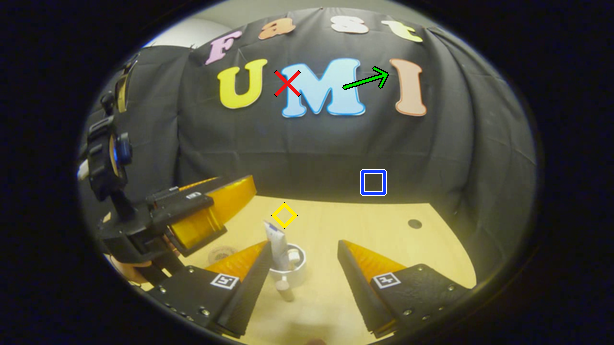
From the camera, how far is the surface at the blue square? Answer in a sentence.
It's roughly 61.4 cm from the lens.

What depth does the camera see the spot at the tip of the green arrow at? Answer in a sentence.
I'd say 41.3 cm.

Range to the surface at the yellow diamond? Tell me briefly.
49.2 cm, roughly.

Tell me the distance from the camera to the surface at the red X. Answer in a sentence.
It's about 55.8 cm away.

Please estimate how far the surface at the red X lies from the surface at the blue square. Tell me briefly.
About 61.9 cm, straight-line.

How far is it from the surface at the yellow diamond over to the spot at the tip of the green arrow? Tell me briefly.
Close to 72.4 cm.

